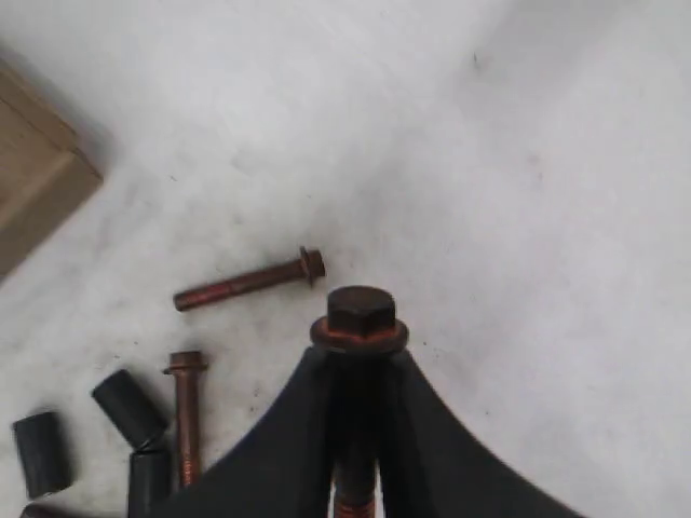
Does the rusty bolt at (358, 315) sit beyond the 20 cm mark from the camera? No.
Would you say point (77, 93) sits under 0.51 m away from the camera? Yes.
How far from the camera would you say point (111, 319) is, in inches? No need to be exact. 10 in or so.
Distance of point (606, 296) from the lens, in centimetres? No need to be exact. I'd estimate 29 cm.
